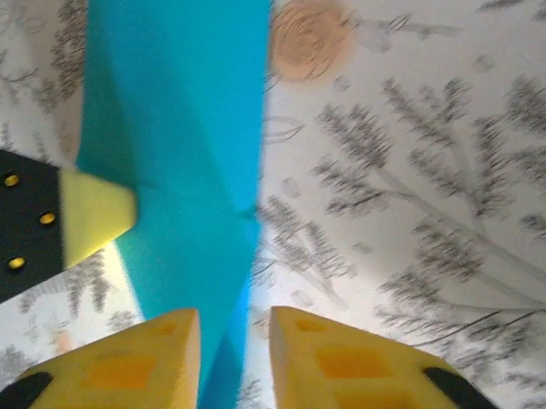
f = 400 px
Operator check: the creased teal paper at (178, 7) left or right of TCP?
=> left
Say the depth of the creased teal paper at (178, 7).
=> 15.6 cm
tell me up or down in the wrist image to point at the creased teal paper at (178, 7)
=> up
